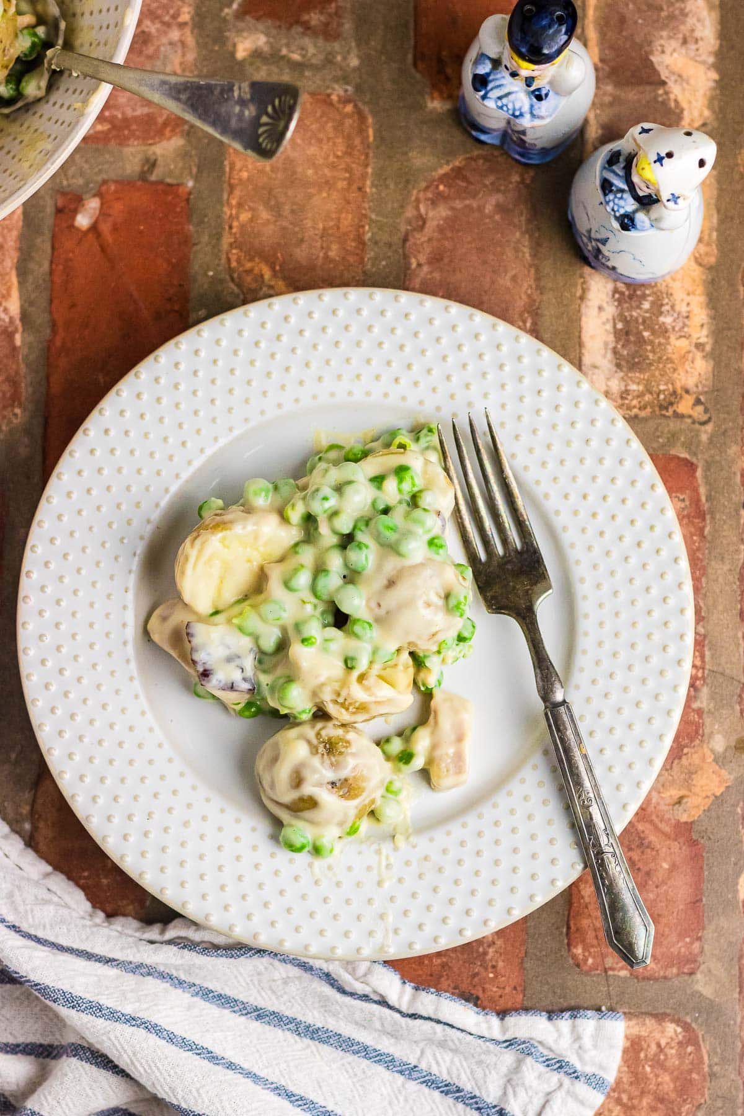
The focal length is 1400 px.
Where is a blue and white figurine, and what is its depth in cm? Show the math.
Location: (642, 202)
Endpoints: (604, 273), (682, 128)
Size in pixels = sqrt((682 - 604)^2 + (273 - 128)^2) = 165 px
Actual size ≈ 5.5 cm
Distance = focal length * actual size / size in pixels = 1400 * 5.5 / 165 = 46.7 cm
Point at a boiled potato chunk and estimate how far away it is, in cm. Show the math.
Location: (230, 556)
Endpoints: (180, 593), (281, 517)
Size in pixels = sqrt((281 - 180)^2 + (593 - 517)^2) = 126 px
Actual size ≈ 4.1 cm
Distance = focal length * actual size / size in pixels = 1400 * 4.1 / 126 = 45.6 cm
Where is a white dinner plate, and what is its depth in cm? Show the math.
Location: (208, 752)
Endpoints: (23, 658), (687, 585)
Size in pixels = sqrt((687 - 23)^2 + (658 - 585)^2) = 668 px
Actual size ≈ 22.9 cm
Distance = focal length * actual size / size in pixels = 1400 * 22.9 / 668 = 48.0 cm
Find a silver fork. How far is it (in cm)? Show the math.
Location: (519, 602)
Endpoints: (470, 415), (639, 965)
Size in pixels = sqrt((639 - 470)^2 + (965 - 415)^2) = 575 px
Actual size ≈ 19.5 cm
Distance = focal length * actual size / size in pixels = 1400 * 19.5 / 575 = 47.5 cm
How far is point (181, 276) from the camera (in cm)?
51.1
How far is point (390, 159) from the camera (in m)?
0.514
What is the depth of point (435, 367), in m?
0.486
